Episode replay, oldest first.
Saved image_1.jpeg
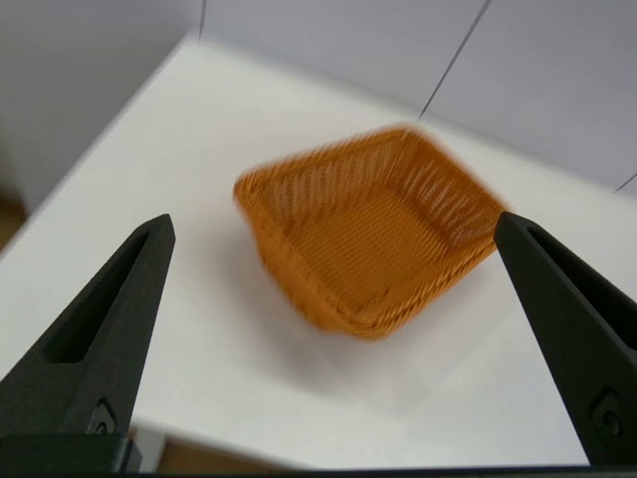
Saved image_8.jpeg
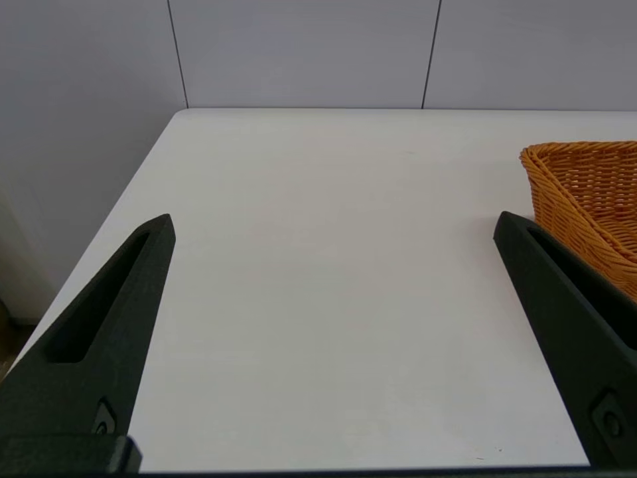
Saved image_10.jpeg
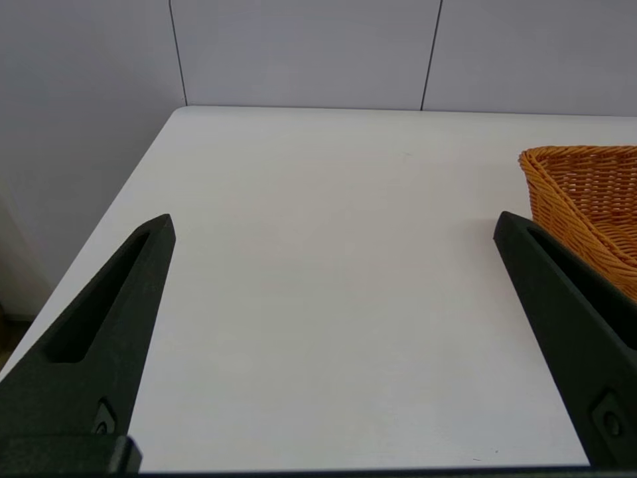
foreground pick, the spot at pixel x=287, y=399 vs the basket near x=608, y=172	The spot at pixel x=287, y=399
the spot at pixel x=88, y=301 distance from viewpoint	0.084 m
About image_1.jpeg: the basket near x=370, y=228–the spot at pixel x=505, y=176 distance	0.316 m
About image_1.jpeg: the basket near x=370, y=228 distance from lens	0.530 m
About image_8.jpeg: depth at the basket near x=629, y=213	0.477 m
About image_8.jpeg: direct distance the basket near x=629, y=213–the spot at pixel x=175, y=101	0.670 m
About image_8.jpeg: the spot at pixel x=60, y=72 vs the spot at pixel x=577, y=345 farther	The spot at pixel x=60, y=72
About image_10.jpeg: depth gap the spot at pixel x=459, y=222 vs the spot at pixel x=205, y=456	0.214 m
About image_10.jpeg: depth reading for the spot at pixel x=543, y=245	0.108 m
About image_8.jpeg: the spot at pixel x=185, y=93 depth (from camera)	0.718 m
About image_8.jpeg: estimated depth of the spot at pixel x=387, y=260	0.436 m
